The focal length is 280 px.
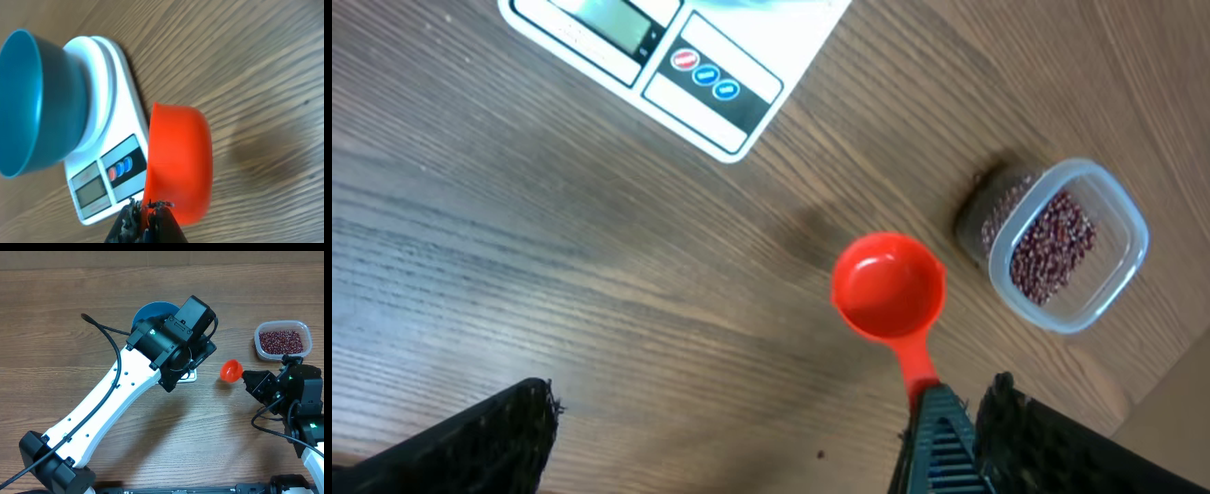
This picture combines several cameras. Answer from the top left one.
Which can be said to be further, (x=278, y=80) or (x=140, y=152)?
(x=140, y=152)

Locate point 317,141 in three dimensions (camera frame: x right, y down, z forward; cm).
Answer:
(10.5, 1.4, 19.5)

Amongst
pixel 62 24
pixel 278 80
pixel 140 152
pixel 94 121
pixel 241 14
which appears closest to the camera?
pixel 278 80

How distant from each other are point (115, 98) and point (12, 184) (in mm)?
388

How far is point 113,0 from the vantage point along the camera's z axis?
36.7cm

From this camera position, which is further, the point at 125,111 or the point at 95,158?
the point at 95,158

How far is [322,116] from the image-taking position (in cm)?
19.4

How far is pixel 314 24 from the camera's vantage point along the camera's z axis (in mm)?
200

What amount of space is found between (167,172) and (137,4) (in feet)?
0.877

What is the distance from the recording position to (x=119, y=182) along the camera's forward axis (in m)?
0.307

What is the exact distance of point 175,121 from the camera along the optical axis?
0.443 feet

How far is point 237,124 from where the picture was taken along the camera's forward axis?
237mm

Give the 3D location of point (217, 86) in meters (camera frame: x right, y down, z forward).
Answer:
(0.049, -0.031, 0.252)

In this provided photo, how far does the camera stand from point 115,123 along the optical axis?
0.309 meters

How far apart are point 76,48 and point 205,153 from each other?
266 mm

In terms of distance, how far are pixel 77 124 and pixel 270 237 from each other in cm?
21.0

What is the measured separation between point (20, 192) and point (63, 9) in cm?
34.4

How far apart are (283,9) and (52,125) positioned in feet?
0.738

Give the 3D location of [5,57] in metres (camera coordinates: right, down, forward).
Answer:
(-0.198, -0.082, 0.352)

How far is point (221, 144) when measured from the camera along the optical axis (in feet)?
0.804

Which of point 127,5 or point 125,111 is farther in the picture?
point 127,5

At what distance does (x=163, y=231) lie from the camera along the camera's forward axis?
0.074 meters

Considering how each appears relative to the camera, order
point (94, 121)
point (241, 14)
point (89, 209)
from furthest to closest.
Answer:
point (89, 209), point (94, 121), point (241, 14)
